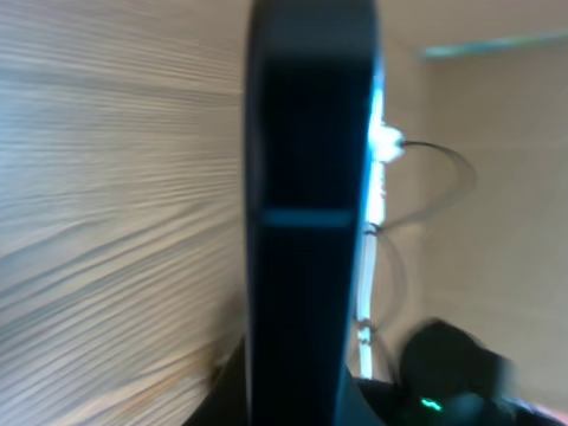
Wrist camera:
Out of pixel (0, 65) and pixel (141, 198), which is closer in?
Options: pixel (0, 65) | pixel (141, 198)
Answer: pixel (0, 65)
